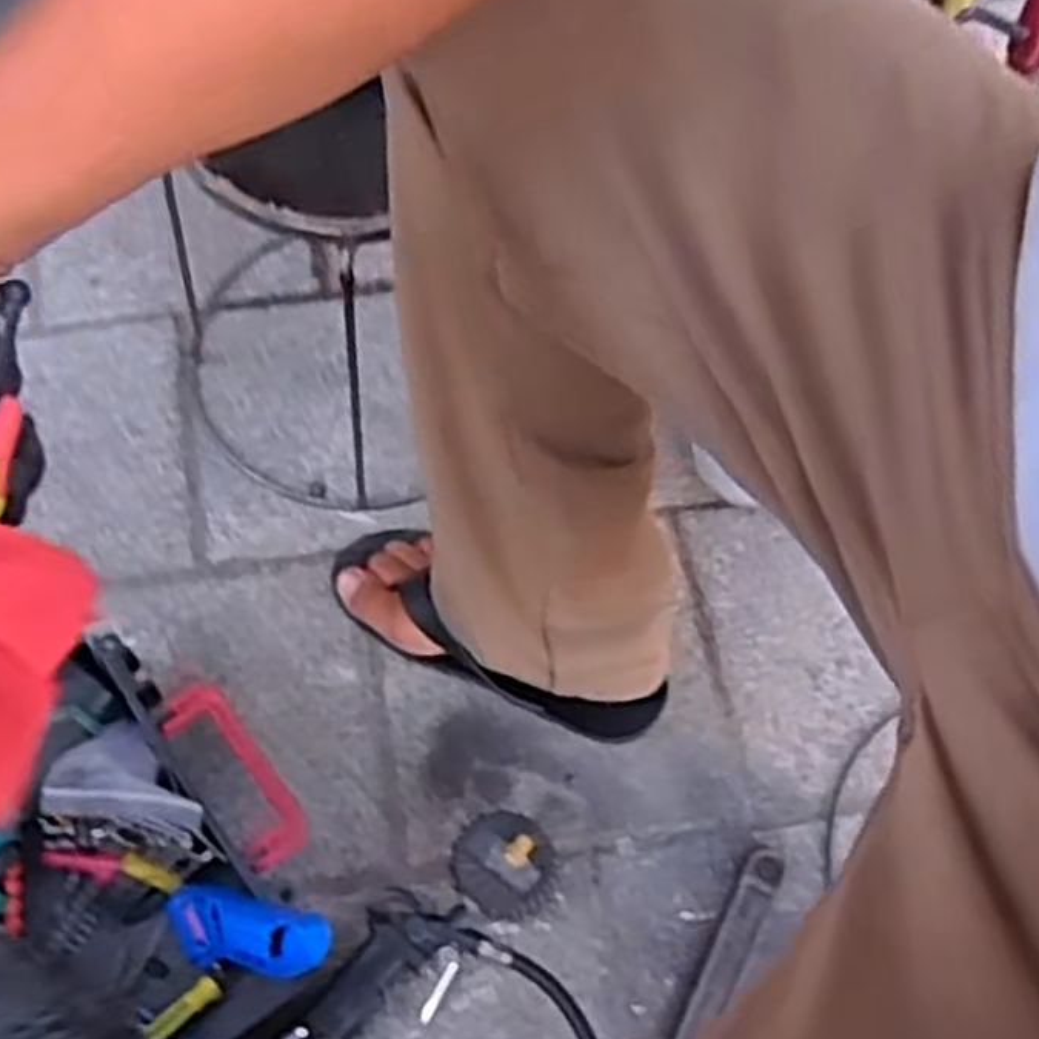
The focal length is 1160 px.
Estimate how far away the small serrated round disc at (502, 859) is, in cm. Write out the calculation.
Endpoints: (502, 809), (502, 923)
Actual span ≈ 7.7 cm
Apparent span = 923 - 809 = 114 px
Distance from the camera = focal length × actual span / apparent span = 1160 × 7.7 / 114 = 78.4 cm
